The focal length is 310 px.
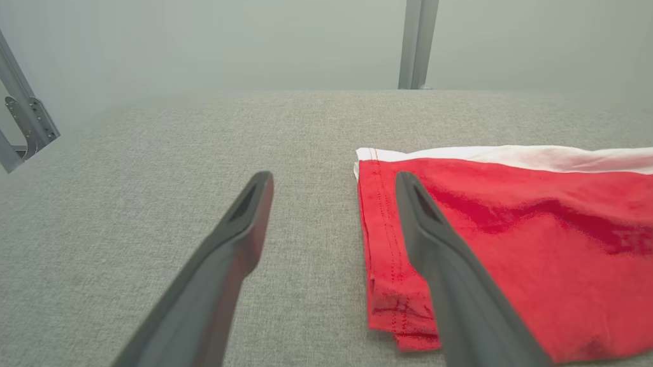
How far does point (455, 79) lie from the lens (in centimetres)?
75.4

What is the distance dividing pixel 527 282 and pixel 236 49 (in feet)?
2.41

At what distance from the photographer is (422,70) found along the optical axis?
0.74 m

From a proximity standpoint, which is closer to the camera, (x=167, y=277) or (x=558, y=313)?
(x=558, y=313)

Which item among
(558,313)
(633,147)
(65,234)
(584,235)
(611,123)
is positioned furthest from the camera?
(611,123)

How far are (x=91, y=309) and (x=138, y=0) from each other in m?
0.72

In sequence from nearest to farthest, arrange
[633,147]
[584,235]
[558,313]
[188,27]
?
[558,313]
[584,235]
[633,147]
[188,27]

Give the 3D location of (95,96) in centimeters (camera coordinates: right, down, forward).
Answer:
(-62.4, -23.3, 80.7)

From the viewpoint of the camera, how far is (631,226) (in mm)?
186

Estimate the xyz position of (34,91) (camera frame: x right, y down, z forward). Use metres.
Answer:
(-0.796, -0.250, 0.797)

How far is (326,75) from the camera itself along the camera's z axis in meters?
0.75

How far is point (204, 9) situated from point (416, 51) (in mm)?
489

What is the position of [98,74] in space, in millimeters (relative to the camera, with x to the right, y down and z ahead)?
(-587, -281, 765)

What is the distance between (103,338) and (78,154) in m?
0.24

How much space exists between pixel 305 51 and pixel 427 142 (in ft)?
1.66

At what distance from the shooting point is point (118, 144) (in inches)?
13.50

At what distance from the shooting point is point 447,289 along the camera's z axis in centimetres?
7.2

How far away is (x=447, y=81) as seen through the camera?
0.76 meters

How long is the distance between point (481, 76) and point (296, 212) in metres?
0.71

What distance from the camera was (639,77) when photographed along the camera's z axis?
0.72 metres

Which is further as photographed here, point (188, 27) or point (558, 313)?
point (188, 27)

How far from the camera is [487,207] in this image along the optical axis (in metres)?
0.21

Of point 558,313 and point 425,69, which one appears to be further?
point 425,69
